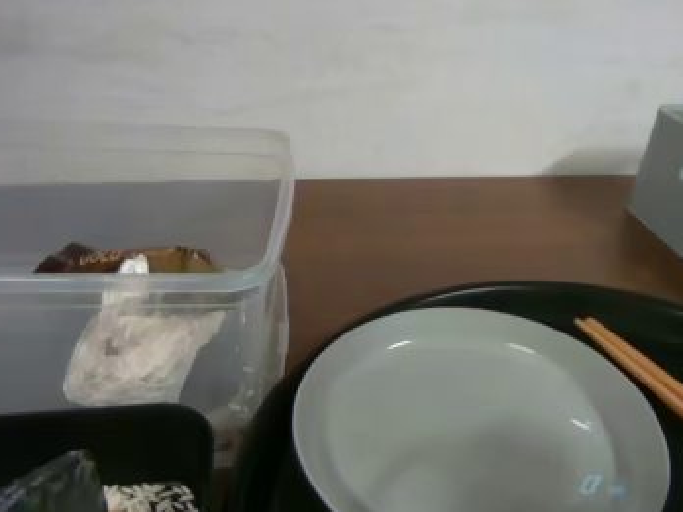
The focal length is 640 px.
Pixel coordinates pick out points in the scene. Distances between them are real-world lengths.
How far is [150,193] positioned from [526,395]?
0.918ft

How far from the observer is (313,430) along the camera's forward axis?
1.035 feet

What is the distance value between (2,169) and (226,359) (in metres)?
0.25

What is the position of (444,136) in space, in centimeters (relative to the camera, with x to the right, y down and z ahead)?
(10.5, -12.0, 63.5)

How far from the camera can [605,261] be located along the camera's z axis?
20.02 inches

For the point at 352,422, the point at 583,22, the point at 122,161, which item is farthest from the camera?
the point at 583,22

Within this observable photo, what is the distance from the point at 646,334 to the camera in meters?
0.41

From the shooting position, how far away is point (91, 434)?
292 mm

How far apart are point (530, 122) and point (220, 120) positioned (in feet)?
1.01

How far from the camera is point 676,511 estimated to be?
29.0 centimetres

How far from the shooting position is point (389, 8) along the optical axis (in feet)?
1.86

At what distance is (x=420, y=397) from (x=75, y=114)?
40.8cm

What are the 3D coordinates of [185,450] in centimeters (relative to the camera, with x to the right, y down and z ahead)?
(-6.9, 8.8, 29.7)

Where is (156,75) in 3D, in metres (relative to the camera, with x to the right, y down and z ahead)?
(-0.158, -0.156, 0.572)

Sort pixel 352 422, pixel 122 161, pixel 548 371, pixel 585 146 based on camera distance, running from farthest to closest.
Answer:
pixel 585 146 > pixel 122 161 > pixel 548 371 > pixel 352 422

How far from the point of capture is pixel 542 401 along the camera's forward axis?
35.5 centimetres

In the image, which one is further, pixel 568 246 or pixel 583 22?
pixel 583 22

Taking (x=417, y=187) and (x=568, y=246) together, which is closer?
(x=568, y=246)

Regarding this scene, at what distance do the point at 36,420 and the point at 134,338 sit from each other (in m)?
0.05

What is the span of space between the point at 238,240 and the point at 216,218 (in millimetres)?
21

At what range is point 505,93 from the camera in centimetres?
62.1

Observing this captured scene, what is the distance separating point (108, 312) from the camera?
10.88 inches
